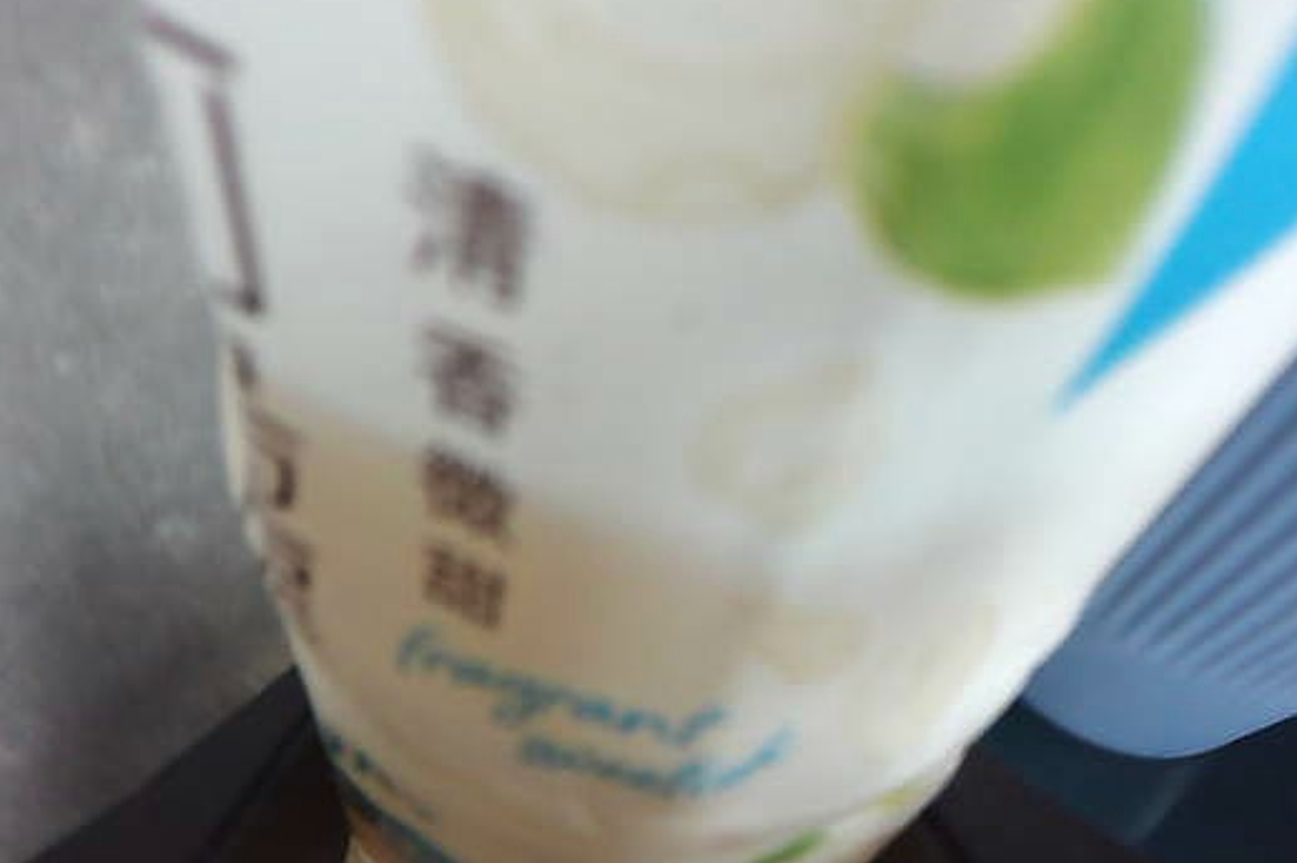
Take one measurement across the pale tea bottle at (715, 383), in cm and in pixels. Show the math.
True span ~ 5.3 cm
Opposite edges: (222, 383), (1270, 383)
Span in pixels = 1270 - 222 = 1048 px
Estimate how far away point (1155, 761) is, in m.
0.179
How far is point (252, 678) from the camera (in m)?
0.178
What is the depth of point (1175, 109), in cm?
4.4
